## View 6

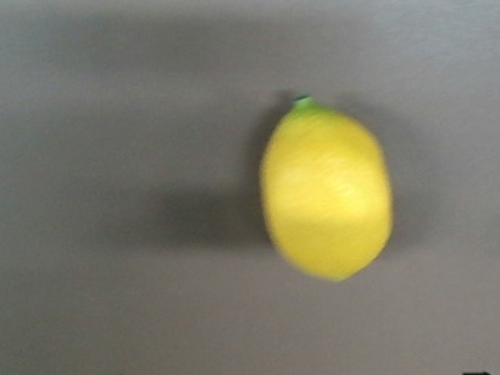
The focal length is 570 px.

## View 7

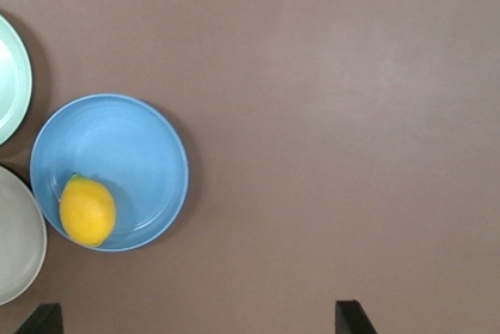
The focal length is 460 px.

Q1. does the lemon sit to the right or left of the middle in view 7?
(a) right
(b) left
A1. (b) left

